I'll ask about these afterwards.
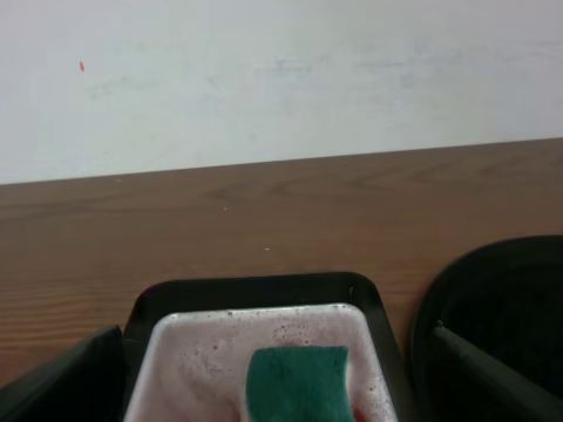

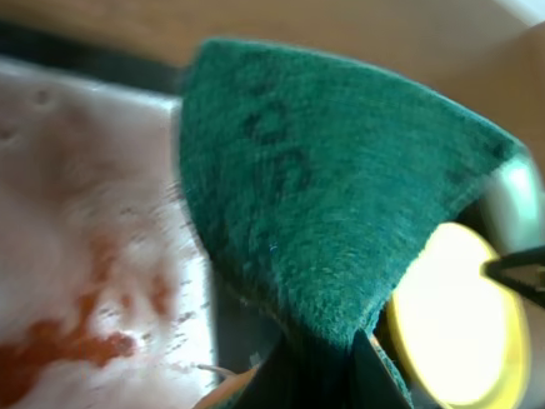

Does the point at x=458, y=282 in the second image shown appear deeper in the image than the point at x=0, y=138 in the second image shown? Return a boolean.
true

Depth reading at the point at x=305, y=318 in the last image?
approximately 0.079 m

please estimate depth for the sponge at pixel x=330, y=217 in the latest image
approximately 0.084 m

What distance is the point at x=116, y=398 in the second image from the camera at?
approximately 0.219 m

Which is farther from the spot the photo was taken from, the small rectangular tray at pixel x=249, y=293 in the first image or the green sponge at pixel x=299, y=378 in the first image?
the small rectangular tray

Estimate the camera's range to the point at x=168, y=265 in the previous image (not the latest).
approximately 0.393 m

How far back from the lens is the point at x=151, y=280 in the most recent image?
approximately 0.243 m

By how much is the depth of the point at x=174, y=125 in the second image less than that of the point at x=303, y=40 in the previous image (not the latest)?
0.254 m

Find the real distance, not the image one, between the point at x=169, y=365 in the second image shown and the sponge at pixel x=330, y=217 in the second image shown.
approximately 0.191 m

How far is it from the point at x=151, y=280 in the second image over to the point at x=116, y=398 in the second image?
approximately 0.062 m

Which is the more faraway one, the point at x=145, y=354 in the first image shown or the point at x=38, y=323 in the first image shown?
the point at x=38, y=323 in the first image shown

